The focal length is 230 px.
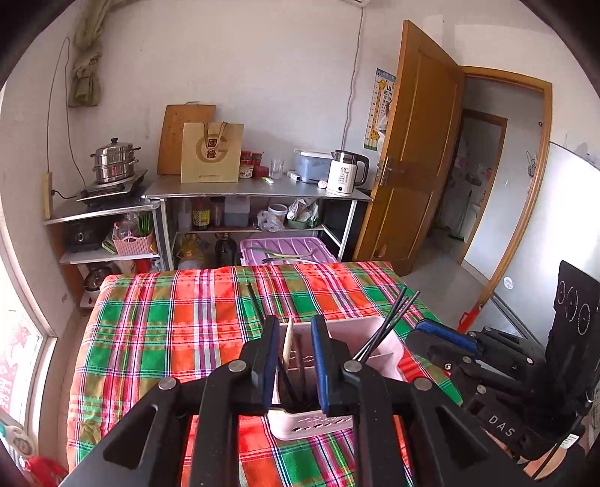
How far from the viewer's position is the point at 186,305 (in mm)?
413

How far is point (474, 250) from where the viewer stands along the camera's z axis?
2.243m

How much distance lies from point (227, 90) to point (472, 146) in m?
3.452

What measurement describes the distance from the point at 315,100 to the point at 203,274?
135.3cm

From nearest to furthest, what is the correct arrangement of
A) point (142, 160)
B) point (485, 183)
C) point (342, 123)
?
point (142, 160)
point (342, 123)
point (485, 183)

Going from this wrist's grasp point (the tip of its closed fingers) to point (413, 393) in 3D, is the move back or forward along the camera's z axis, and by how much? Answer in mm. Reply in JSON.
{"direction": "back", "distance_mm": 70}

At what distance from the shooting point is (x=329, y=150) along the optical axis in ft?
4.814

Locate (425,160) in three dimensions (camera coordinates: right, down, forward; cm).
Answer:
(87.9, -70.0, 128.8)

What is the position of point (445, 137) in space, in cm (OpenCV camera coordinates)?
(109.3, -92.2, 125.1)

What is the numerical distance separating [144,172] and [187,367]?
1.179 m

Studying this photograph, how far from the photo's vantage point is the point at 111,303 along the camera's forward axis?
1.173ft

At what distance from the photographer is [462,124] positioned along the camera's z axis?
220.2 cm

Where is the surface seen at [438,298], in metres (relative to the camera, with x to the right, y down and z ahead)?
(1.257, 0.325, 1.767)

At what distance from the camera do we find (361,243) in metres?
1.447

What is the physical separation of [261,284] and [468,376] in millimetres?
440

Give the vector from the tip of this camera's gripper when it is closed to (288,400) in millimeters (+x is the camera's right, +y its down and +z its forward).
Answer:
(-9, 109, 78)

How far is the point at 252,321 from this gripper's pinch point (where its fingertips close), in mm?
303

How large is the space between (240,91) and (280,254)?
1043 mm

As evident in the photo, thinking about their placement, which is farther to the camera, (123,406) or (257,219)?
(257,219)

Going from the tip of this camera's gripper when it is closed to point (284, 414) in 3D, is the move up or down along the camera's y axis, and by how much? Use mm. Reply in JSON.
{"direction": "down", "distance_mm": 113}

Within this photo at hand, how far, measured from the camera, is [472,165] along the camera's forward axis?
266.7 cm

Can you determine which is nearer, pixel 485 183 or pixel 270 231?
pixel 270 231

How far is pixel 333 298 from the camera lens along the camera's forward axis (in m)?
0.506

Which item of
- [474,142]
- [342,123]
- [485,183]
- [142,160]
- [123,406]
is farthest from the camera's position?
[485,183]

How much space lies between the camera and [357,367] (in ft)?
0.252

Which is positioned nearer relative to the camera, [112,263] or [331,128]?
[112,263]

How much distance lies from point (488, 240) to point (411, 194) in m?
1.617
